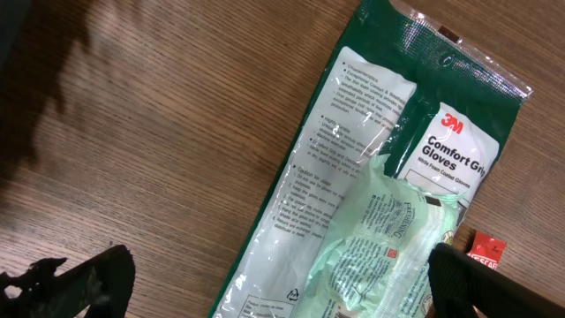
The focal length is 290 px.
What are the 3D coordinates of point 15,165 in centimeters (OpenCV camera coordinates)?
(-15.3, 0.3, 16.1)

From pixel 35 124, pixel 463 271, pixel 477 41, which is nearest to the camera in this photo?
pixel 463 271

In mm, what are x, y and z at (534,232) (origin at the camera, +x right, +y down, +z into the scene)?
(188, 55, 212)

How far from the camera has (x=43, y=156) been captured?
0.16 meters

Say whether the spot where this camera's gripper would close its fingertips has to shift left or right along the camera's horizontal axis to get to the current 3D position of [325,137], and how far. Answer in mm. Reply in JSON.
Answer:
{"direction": "right", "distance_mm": 27}

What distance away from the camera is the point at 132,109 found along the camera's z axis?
16.7 centimetres

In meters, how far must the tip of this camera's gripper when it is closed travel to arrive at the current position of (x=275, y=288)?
0.10

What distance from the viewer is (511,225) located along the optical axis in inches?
8.23

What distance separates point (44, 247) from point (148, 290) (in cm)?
6.5

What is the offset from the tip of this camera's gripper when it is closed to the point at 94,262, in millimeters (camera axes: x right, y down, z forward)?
(-51, -5, -17)

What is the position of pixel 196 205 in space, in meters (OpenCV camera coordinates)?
(-0.054, 0.028, 0.177)

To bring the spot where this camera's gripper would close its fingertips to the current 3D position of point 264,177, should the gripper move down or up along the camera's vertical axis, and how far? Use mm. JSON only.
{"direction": "up", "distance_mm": 22}

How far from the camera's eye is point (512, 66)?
0.20 m

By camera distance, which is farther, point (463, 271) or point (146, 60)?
point (146, 60)

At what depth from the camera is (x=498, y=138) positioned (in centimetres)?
19.5

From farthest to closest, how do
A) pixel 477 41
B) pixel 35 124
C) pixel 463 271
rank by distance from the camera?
pixel 477 41 > pixel 35 124 > pixel 463 271

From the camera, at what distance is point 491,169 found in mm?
199

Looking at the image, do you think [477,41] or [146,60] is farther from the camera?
[477,41]

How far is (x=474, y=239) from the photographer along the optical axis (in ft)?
0.65

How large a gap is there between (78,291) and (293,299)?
5.77 inches

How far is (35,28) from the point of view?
15.6 centimetres

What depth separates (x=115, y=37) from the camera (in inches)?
6.36

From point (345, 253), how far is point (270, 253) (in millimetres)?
52

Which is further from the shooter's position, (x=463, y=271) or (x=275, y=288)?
(x=275, y=288)

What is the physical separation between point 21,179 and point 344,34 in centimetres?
20.8

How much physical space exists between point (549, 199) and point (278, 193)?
0.20 metres

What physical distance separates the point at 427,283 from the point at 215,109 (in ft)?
0.52
